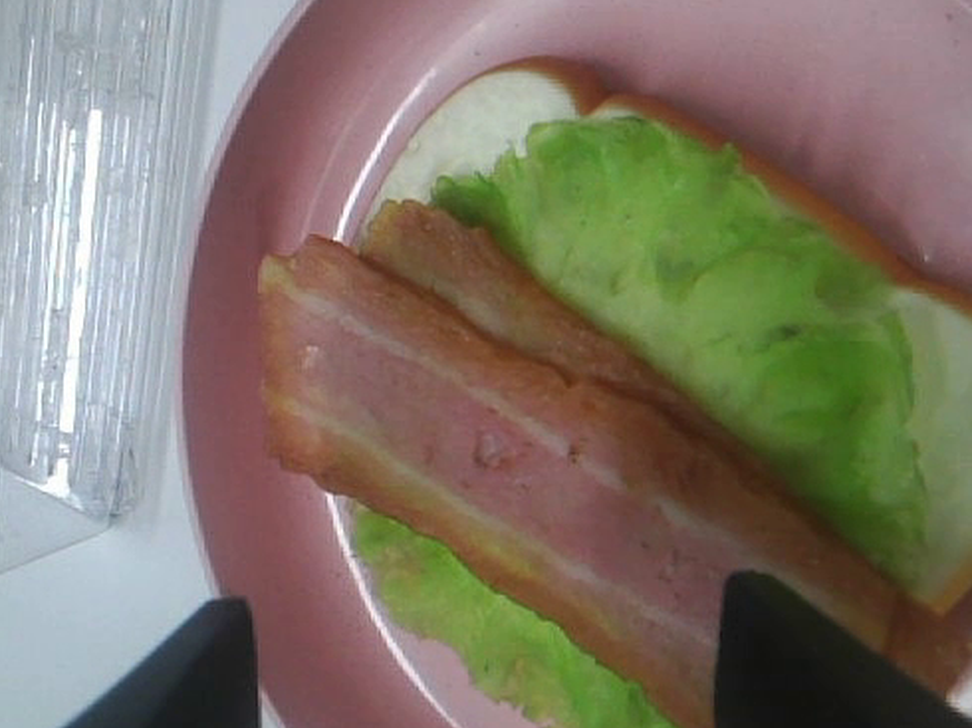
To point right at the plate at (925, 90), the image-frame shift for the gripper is up.
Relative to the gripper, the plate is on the right.
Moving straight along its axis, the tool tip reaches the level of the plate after 6.4 centimeters.
